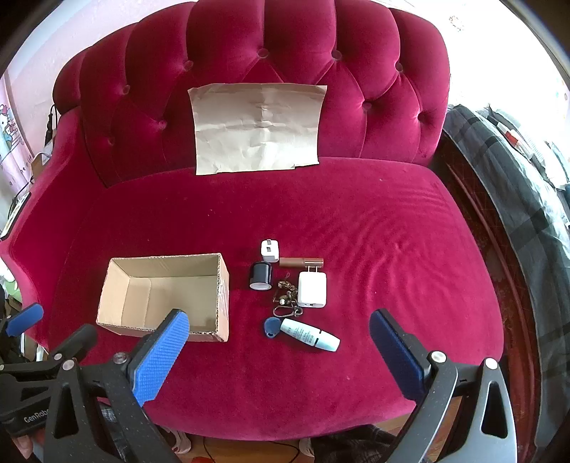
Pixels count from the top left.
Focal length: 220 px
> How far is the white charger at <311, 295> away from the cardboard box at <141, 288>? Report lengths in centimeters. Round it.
The direct distance between the white charger at <311, 295> and the cardboard box at <141, 288> works out to 30 cm.
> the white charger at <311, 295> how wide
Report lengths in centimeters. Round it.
The estimated width of the white charger at <311, 295> is 4 cm.
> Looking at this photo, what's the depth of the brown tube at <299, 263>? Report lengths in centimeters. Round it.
The brown tube at <299, 263> has a depth from the camera of 35 cm.
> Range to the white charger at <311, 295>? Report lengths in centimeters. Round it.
The camera sees the white charger at <311, 295> at a depth of 31 cm.
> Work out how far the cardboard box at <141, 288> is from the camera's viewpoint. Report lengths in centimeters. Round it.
The cardboard box at <141, 288> has a depth from the camera of 33 cm.
